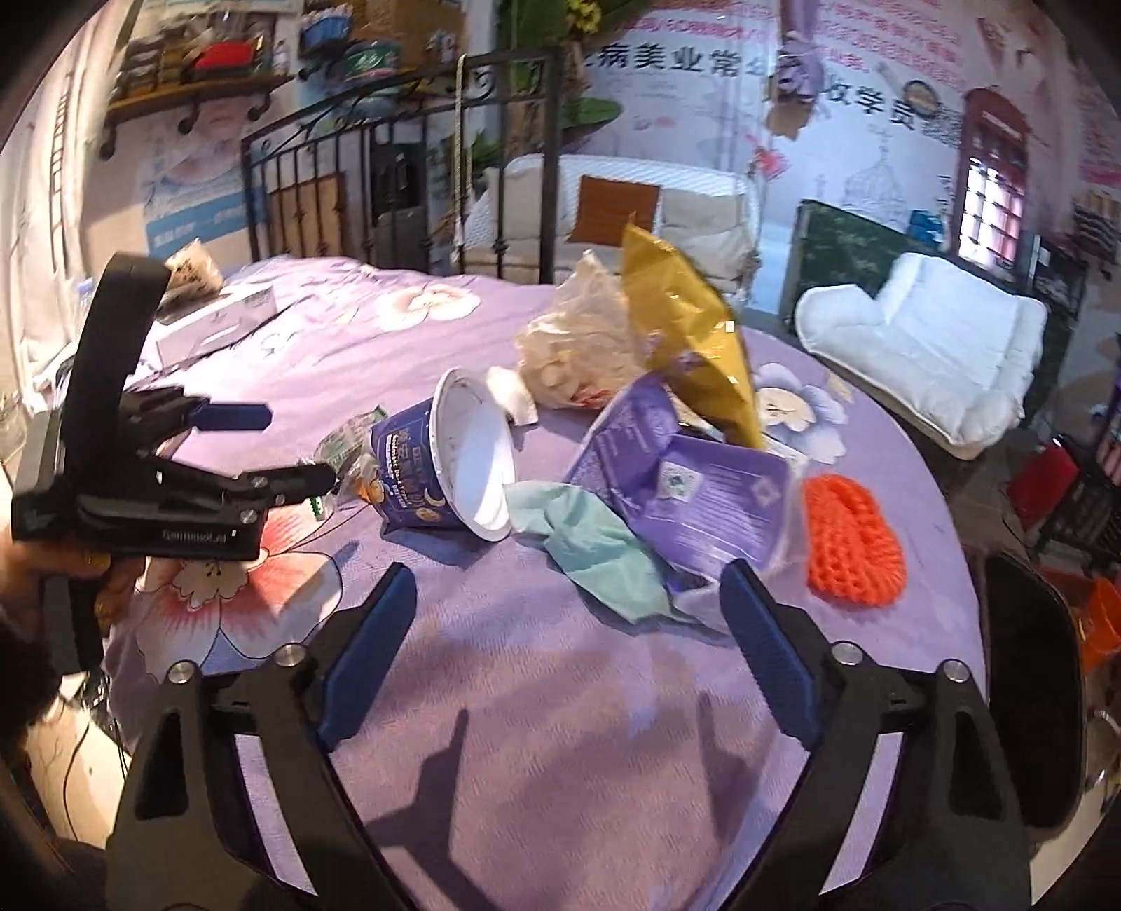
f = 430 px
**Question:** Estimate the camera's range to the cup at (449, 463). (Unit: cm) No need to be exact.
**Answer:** 20

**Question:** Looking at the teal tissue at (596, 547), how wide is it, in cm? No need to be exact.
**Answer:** 4

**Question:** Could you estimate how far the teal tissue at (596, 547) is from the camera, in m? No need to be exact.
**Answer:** 0.19

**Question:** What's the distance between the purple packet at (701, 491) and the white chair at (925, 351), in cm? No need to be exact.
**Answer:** 156

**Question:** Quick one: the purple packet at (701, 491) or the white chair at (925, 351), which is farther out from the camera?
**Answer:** white chair

